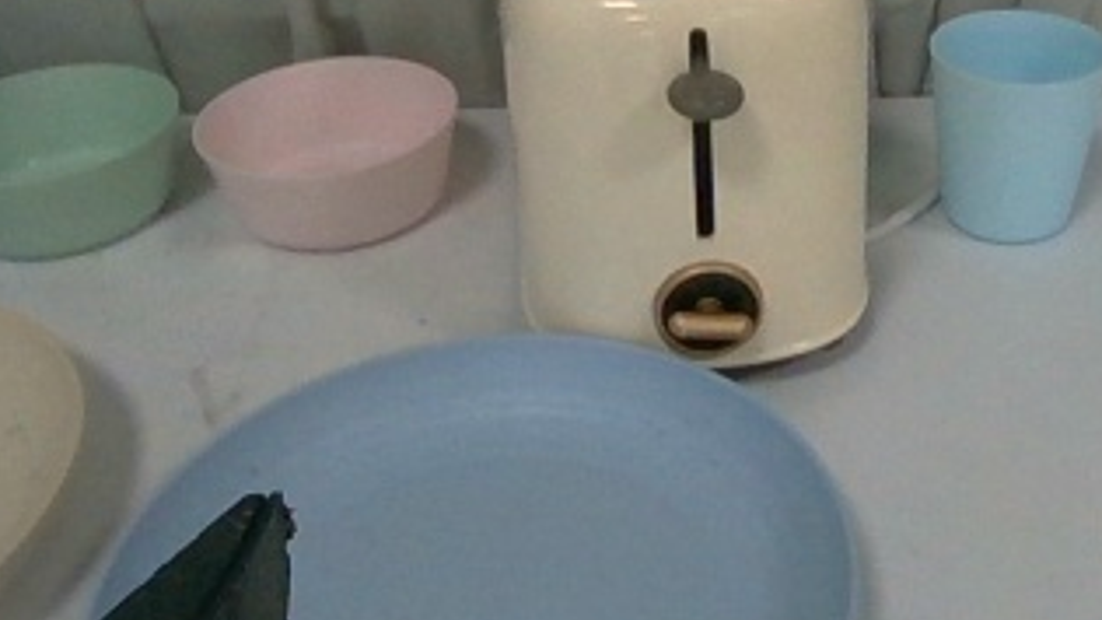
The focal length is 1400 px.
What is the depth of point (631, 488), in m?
0.475
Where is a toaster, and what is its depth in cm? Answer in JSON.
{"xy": [683, 68], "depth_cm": 46.2}
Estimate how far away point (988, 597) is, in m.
0.437
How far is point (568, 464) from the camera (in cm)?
48.7
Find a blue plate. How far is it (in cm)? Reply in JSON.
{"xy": [575, 576], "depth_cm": 44.1}
